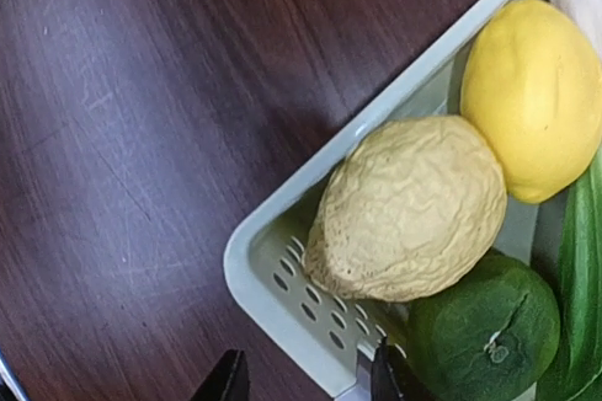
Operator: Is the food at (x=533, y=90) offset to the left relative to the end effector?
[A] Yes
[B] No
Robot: [B] No
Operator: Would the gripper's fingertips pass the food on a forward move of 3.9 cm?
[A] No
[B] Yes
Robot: [A] No
